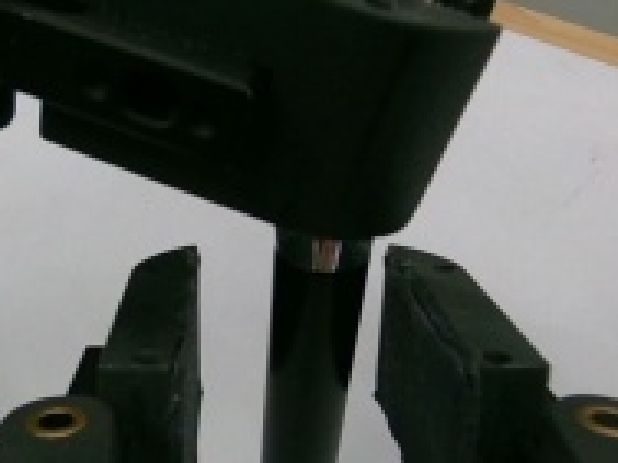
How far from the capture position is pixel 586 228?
0.29m

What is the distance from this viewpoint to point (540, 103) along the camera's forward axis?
37.5 cm

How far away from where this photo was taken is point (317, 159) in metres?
0.07

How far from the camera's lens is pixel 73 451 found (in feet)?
0.20

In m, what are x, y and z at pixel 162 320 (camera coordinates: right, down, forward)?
(-0.017, 0.010, 0.082)

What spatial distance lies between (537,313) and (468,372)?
18.2 cm

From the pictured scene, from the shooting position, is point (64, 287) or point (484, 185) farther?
point (484, 185)

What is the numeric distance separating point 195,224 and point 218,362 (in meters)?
0.07

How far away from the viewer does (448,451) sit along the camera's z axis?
0.262ft

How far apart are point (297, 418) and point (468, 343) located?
0.076 feet

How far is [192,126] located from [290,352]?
0.03 meters

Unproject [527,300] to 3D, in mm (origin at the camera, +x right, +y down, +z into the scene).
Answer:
(73, 24, 252)

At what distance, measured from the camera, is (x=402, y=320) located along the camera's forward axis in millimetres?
94

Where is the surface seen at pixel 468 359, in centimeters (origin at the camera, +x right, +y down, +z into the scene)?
(1.6, 1.3, 7.6)

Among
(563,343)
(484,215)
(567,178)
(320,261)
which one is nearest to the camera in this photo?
(320,261)

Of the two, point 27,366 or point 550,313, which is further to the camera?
point 550,313

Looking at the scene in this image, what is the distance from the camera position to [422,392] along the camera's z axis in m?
0.09

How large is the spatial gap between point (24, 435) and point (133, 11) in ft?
0.14

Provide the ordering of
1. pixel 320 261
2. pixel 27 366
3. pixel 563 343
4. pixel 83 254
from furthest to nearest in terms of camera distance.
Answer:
pixel 83 254 → pixel 563 343 → pixel 27 366 → pixel 320 261

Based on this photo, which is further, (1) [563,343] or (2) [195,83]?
(1) [563,343]

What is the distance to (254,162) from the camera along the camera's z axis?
7.1cm

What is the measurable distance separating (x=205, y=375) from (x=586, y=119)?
0.24m

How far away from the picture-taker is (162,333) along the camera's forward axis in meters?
0.08
